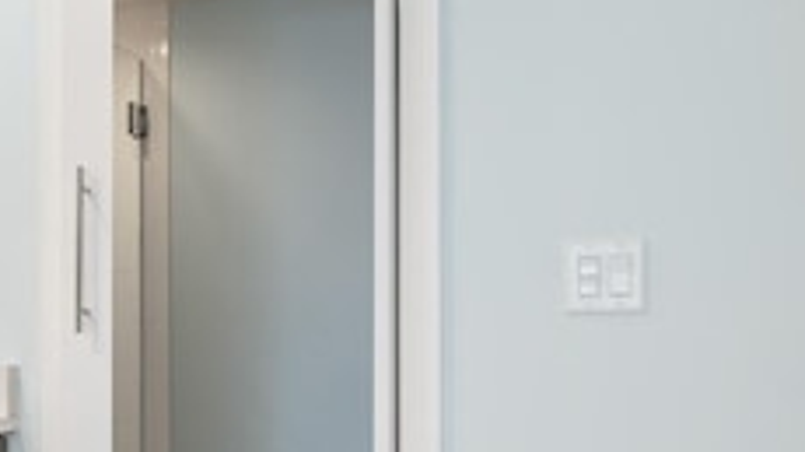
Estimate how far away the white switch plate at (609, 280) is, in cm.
165.7
